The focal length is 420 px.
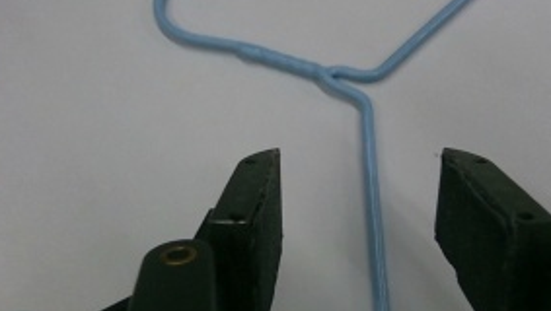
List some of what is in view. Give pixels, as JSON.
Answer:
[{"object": "blue hanger", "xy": [370, 207]}]

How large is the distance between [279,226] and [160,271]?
3.7 cm

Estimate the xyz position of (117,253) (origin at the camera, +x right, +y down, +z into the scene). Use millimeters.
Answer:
(-48, 30, 135)

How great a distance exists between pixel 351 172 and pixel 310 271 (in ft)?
0.11

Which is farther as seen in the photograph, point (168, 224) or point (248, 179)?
point (168, 224)

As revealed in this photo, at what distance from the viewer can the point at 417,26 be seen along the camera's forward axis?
162 mm

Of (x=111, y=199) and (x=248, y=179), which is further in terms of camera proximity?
(x=111, y=199)

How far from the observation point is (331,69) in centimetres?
15.6

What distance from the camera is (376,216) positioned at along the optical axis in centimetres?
13.1

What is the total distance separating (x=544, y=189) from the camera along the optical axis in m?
0.13

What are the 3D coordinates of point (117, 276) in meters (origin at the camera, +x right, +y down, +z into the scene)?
(-0.047, 0.036, 0.132)

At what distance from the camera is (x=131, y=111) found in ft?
0.52

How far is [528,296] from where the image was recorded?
68 mm

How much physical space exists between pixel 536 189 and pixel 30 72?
186 mm

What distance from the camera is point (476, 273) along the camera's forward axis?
0.08 meters

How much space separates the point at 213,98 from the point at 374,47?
6.4 cm

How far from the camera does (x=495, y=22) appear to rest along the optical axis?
159mm

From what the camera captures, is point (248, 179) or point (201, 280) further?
point (248, 179)
